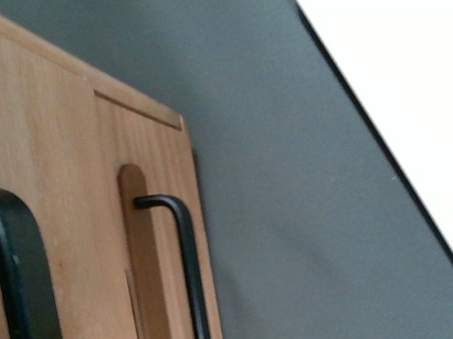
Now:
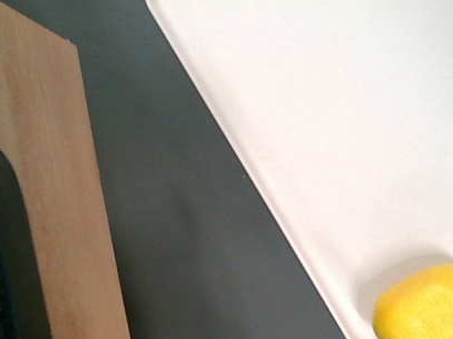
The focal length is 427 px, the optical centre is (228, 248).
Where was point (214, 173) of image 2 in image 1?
[361, 175]
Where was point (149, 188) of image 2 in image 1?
[284, 191]
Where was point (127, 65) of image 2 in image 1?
[264, 61]
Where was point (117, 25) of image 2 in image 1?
[254, 20]
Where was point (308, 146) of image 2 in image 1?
out of view
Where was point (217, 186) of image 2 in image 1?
[363, 188]
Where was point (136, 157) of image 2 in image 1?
[270, 158]
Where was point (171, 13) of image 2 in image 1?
[318, 7]
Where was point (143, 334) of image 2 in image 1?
out of view
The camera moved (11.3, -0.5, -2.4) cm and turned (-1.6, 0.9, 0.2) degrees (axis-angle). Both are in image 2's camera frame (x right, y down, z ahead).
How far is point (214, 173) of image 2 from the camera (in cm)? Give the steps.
Match in image 1: (361, 175)
Lens distortion: small
Corrected for the turn = (361, 175) rotated by (1.6, -0.9, -0.2) degrees = (354, 163)
Parallax in x = 354 − 214 = 140 px
Pixels from centre = 354 − 228 = 126 px
Depth = (focal length × move right − pixels from centre × move ahead) ÷ parallax = (427 × 11.3 − 126 × (-2.4)) ÷ 140 = (4825.1 − (-302.4)) ÷ 140 = 5127.5 ÷ 140 = 36.6 cm
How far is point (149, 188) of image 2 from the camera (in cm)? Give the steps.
Match in image 1: (284, 191)
Lens distortion: small
Corrected for the turn = (284, 191) rotated by (1.6, -0.9, -0.2) degrees = (277, 179)
Parallax in x = 277 − 149 = 128 px
Pixels from centre = 277 − 228 = 49 px
Depth = (focal length × move right − pixels from centre × move ahead) ÷ parallax = (427 × 11.3 − 49 × (-2.4)) ÷ 128 = (4825.1 − (-117.6)) ÷ 128 = 4942.7 ÷ 128 = 38.6 cm
